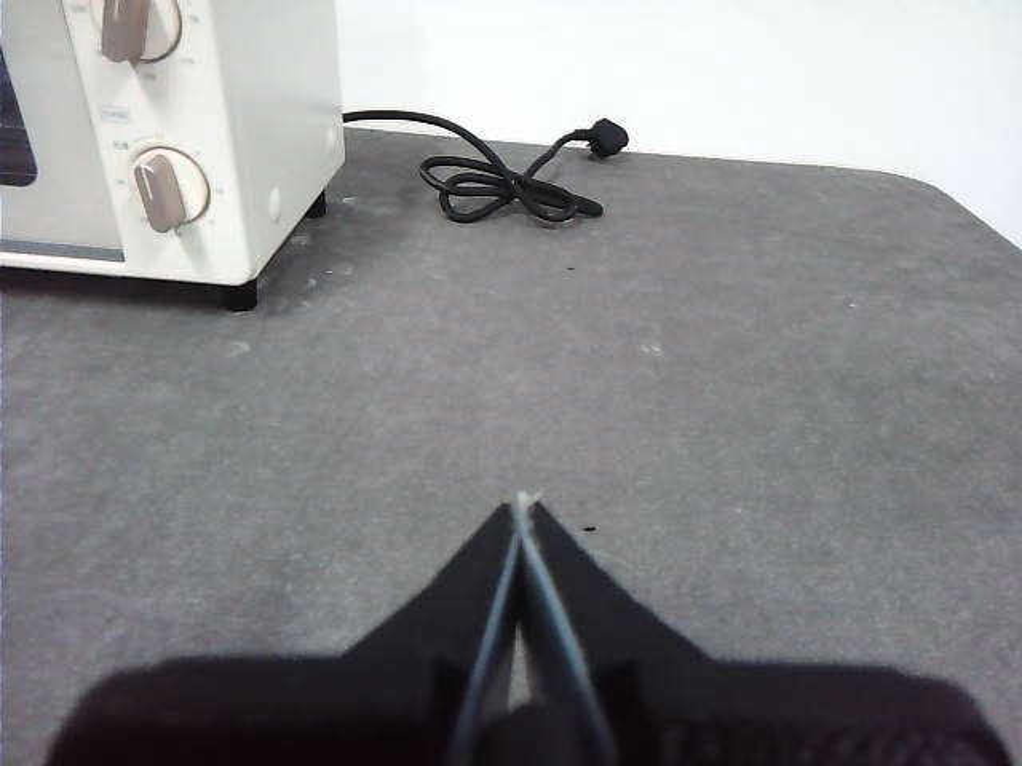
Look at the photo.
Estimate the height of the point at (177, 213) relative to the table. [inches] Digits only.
3
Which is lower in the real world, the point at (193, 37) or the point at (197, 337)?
point at (197, 337)
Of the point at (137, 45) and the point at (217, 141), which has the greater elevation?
point at (137, 45)
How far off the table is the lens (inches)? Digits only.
8
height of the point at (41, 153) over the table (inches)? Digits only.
3
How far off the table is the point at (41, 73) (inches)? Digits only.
5
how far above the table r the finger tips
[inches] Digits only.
4
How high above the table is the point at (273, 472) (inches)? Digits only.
0
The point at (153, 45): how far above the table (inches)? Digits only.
6
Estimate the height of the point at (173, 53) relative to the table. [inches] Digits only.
5
